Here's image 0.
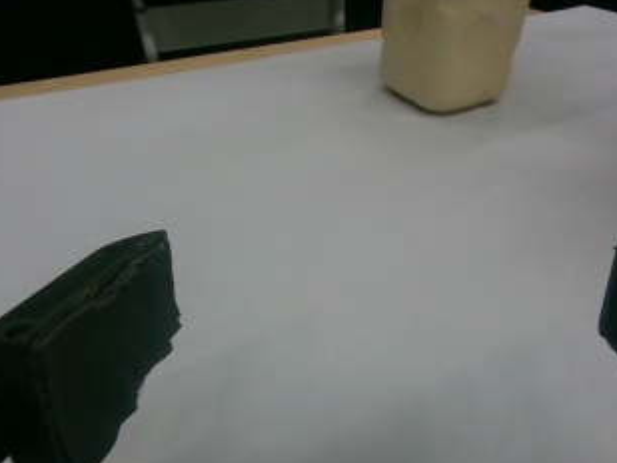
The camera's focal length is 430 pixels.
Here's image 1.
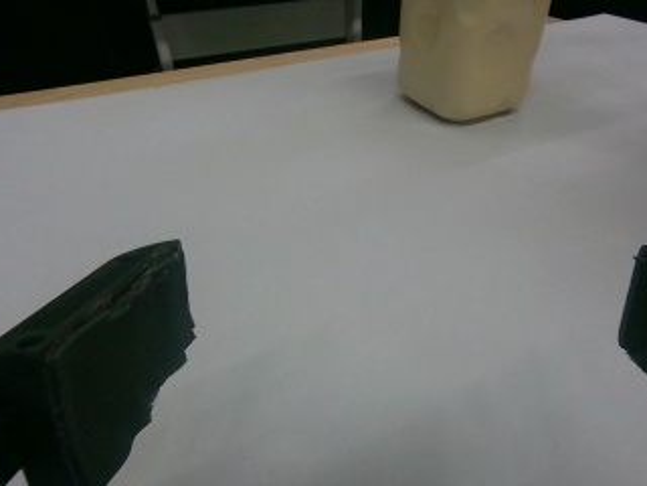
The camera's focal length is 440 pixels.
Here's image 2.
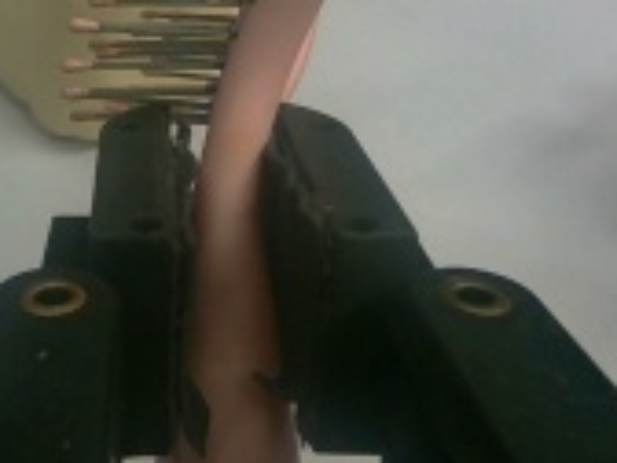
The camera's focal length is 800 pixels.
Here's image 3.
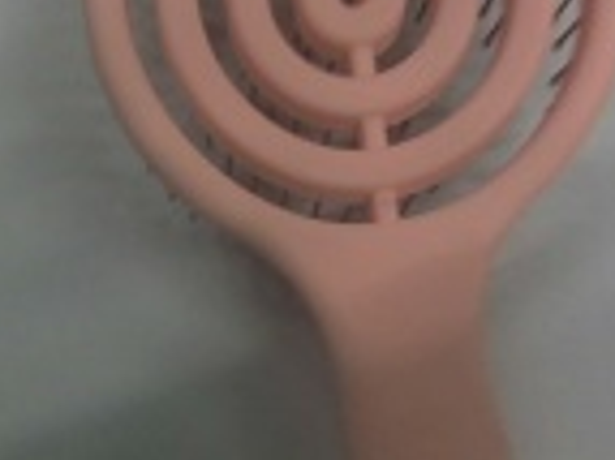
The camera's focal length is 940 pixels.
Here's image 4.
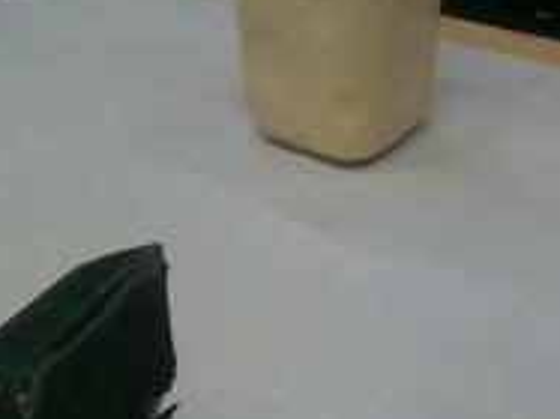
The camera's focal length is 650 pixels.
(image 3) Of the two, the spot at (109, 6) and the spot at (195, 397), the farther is the spot at (195, 397).
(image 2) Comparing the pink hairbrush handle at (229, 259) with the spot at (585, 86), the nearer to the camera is the pink hairbrush handle at (229, 259).
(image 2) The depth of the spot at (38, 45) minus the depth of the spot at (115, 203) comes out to 18.2 centimeters.
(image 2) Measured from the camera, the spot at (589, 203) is 36.7 centimeters away.
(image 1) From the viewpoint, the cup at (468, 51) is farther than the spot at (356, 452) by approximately 14.0 centimeters.
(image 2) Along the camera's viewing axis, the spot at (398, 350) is 7.3 centimeters out.
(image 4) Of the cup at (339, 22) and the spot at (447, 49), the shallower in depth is the cup at (339, 22).
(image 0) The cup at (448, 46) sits 28.0 centimeters from the camera.
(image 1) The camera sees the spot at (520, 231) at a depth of 21.9 centimeters.
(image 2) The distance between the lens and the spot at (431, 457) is 6.9 centimeters.
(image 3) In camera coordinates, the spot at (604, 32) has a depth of 12.6 centimeters.
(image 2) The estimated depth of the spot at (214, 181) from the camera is 8.9 centimeters.
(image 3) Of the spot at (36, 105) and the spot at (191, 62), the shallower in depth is the spot at (191, 62).
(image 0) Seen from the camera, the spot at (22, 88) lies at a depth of 42.5 centimeters.
